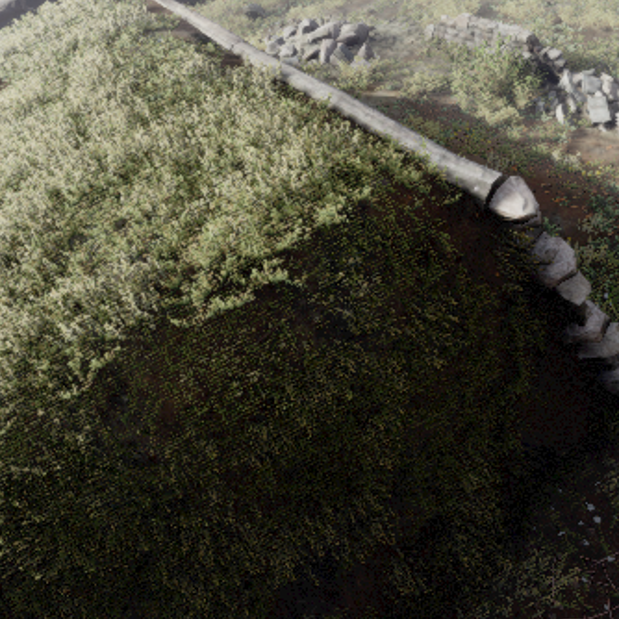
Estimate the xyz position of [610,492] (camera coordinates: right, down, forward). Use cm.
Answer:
(262, 155, 572)

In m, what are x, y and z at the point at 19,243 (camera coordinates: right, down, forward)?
(-2.41, -0.55, 4.71)

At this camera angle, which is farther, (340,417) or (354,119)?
(354,119)

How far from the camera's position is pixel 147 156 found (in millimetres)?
5046

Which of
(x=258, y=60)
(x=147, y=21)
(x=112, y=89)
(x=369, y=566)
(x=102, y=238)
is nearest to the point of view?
(x=102, y=238)

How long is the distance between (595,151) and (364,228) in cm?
684

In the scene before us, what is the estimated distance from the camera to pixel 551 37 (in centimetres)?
1234

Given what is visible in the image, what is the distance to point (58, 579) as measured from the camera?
13.5 feet

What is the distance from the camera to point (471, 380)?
4.85 meters

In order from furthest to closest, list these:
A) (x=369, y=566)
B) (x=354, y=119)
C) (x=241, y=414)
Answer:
(x=354, y=119)
(x=369, y=566)
(x=241, y=414)

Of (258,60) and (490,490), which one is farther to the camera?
(258,60)

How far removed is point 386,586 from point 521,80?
8887mm

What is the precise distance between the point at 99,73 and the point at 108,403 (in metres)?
3.88

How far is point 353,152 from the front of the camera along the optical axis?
4.85 metres

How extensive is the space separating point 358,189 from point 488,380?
176 cm

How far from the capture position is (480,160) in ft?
31.3

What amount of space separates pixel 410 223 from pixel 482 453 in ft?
6.37

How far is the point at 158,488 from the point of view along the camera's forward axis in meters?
4.20

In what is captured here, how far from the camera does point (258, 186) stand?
4.67 meters

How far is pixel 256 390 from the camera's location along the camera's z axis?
13.9 ft

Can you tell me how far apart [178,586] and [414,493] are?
187 centimetres

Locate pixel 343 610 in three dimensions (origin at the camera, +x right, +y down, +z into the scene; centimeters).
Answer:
(23, 219, 476)

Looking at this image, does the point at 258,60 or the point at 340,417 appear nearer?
the point at 340,417
